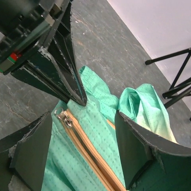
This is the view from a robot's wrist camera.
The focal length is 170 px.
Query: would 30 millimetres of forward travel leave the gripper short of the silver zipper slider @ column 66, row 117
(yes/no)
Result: no
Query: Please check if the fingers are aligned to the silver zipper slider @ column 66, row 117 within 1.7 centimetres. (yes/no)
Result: no
